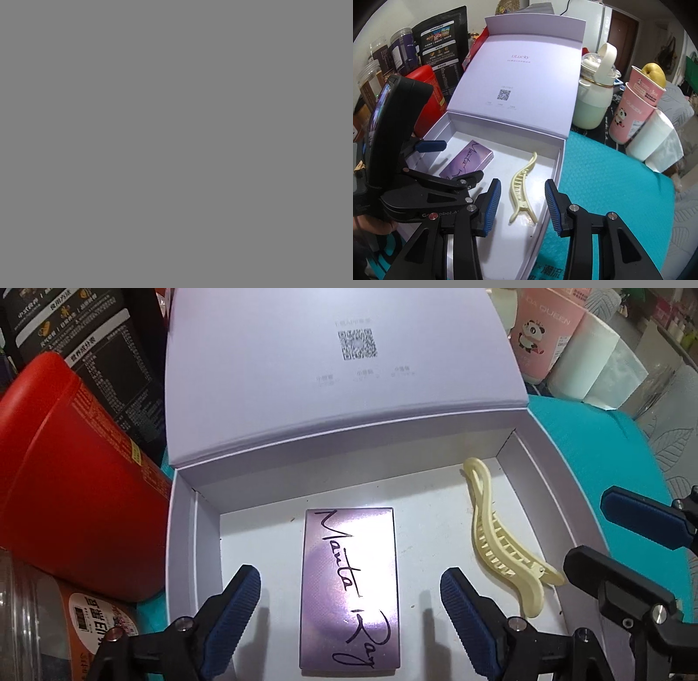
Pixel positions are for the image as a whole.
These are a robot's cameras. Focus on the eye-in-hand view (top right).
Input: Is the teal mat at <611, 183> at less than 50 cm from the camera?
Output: yes
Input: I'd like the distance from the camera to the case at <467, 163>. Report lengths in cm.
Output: around 19.6 cm
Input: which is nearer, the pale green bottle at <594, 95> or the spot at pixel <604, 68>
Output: the spot at pixel <604, 68>
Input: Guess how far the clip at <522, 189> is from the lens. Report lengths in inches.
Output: around 6.9 in
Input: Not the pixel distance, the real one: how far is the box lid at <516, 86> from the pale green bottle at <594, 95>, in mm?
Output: around 139 mm
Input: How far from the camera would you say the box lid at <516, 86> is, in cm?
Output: around 19.8 cm
